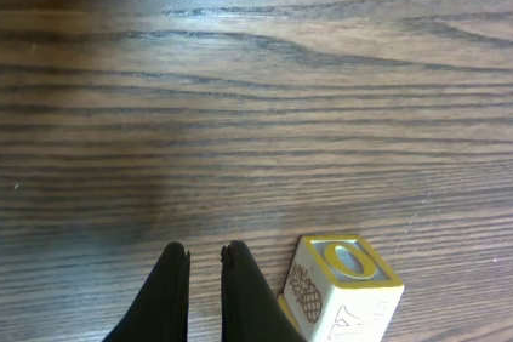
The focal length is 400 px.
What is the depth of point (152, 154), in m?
0.132
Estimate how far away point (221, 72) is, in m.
0.126
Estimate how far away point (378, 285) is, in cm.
14.3
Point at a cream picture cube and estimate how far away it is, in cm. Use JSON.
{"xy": [342, 291], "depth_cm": 13.8}
